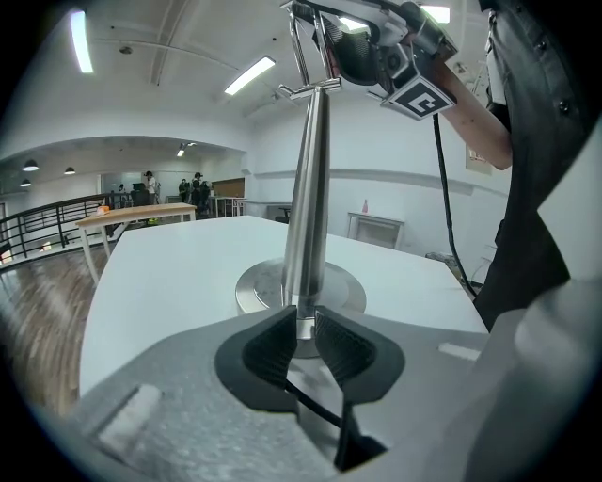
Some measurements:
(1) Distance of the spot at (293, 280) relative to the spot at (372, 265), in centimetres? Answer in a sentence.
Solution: The spot at (372, 265) and the spot at (293, 280) sit about 23.5 centimetres from each other.
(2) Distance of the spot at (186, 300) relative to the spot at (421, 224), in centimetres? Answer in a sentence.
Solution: The spot at (421, 224) and the spot at (186, 300) sit about 263.6 centimetres from each other.
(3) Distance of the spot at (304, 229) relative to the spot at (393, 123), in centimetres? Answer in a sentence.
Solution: The spot at (393, 123) and the spot at (304, 229) sit about 272.8 centimetres from each other.
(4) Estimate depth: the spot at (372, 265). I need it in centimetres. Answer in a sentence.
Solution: The depth of the spot at (372, 265) is 30.1 centimetres.
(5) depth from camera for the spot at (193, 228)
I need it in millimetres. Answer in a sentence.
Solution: From the lens, the spot at (193, 228) is about 461 millimetres away.
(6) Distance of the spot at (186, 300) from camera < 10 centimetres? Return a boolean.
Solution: False
